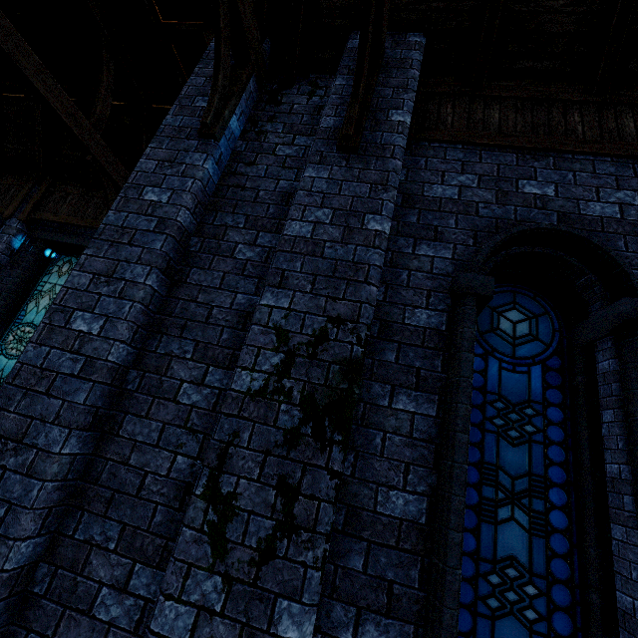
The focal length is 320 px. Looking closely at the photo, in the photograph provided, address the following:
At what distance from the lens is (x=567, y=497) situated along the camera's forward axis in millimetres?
2617

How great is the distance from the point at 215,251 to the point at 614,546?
13.3 ft

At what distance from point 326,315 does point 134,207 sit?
2.39 m

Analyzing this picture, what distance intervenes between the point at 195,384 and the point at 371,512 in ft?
5.77

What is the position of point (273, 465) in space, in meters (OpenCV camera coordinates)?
(-0.32, 1.02, 2.24)

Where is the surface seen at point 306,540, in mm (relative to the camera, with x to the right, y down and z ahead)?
(-80, 1421, 2043)

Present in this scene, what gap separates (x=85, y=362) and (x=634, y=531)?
421 cm

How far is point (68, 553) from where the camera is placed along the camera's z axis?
2.39 metres

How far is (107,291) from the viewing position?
2.94 metres

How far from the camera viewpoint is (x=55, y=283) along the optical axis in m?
7.70

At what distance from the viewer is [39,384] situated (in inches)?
104

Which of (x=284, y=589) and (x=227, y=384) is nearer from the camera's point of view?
(x=284, y=589)

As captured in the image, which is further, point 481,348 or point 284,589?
point 481,348

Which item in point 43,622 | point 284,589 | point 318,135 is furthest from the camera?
point 318,135

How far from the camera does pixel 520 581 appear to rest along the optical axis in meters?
2.44

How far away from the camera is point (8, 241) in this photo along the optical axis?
25.3 ft

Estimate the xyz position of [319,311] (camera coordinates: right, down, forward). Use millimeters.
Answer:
(4, -63, 2670)

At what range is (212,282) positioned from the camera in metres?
3.22

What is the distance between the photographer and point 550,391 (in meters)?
2.95

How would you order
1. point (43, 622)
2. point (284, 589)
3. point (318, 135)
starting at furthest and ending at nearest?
point (318, 135) > point (43, 622) > point (284, 589)

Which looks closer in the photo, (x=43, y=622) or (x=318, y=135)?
(x=43, y=622)

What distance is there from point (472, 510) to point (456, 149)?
3671 millimetres

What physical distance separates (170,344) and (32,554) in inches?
69.2
